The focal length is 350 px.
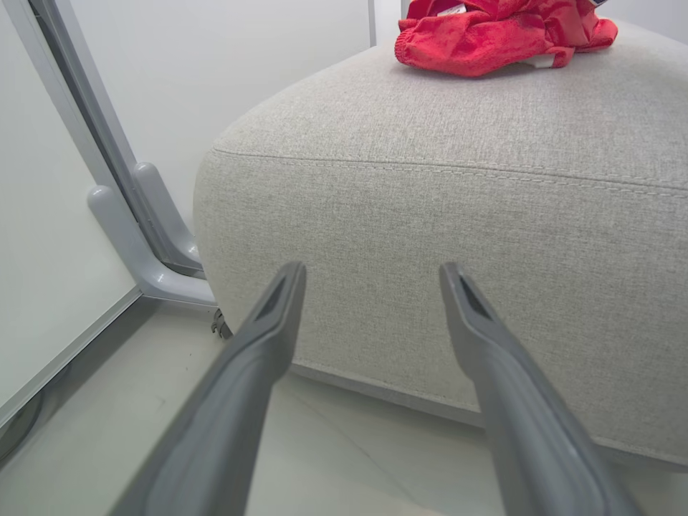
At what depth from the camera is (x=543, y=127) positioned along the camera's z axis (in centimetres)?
21.4

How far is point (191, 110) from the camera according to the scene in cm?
64.0

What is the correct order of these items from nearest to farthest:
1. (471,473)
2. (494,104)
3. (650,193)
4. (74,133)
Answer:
(650,193) → (494,104) → (471,473) → (74,133)

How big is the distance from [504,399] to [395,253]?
185mm

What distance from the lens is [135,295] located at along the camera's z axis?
60.2 cm

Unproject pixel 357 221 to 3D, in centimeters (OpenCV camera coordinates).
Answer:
(1.1, -2.6, 25.1)

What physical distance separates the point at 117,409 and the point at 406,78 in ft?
1.827

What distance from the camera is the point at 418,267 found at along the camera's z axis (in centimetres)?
24.4

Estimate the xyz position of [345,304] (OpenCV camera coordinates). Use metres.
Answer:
(0.002, 0.039, 0.294)

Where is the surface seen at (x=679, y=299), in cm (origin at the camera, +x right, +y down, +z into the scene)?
(19.5, 2.5, 18.0)

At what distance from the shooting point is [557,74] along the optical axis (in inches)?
10.20

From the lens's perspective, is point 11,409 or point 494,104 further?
point 11,409

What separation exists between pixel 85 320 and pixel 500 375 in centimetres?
61.2

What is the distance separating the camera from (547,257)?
0.203 meters

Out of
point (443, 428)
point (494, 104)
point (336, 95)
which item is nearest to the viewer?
point (494, 104)

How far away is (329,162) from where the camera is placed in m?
0.259

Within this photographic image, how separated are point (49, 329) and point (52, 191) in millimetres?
178

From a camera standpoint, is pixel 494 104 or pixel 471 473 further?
pixel 471 473

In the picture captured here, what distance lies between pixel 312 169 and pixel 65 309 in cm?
44.4

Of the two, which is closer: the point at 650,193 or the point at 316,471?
the point at 650,193

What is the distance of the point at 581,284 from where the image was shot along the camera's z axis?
20.1cm

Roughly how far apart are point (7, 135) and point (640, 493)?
2.568 feet

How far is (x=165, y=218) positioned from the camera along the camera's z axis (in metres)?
0.617
